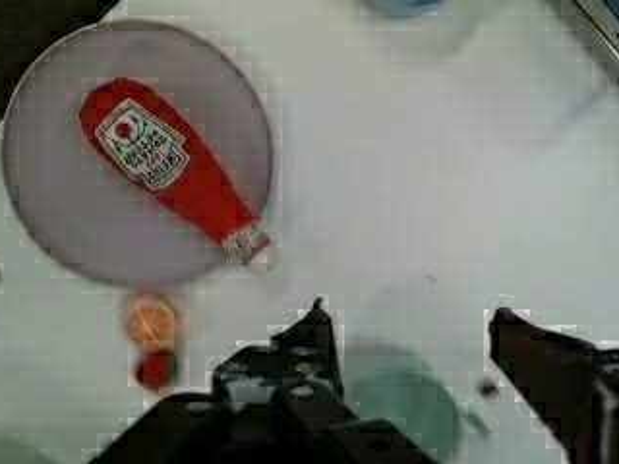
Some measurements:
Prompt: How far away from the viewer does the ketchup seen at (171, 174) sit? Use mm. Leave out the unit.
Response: 486

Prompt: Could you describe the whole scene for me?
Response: A white surface is seen from above, with a round greyish-purple plate at the upper left holding a red Heinz tomato ketchup bottle. Below the plate are a small orange slice and a small red item that looks like a strawberry. Dark gripper fingers reach in from the bottom, with a blurry green round object between them.

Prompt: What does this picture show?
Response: It shows a gripper's view of a white tabletop with a few food-like items and dishes on it.

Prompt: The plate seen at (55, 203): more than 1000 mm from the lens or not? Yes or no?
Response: No.

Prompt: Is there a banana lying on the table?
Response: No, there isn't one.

